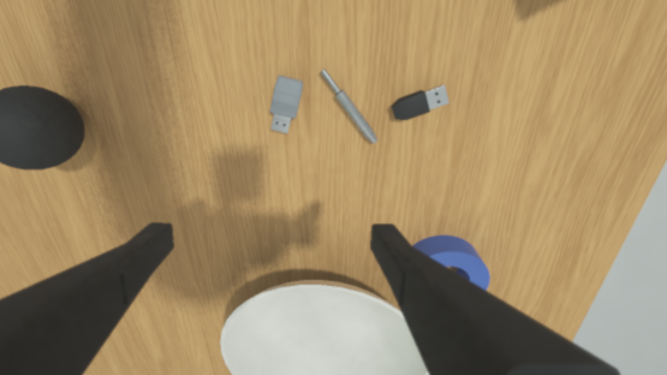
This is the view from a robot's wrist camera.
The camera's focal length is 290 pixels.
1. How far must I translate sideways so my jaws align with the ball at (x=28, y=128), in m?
0.151 m left
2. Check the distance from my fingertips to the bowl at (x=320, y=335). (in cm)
22.6 cm
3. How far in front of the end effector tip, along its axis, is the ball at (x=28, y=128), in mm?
69 mm
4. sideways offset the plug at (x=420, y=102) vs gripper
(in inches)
3.4 in right
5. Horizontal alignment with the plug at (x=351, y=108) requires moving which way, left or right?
right
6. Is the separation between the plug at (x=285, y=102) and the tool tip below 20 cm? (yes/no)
yes
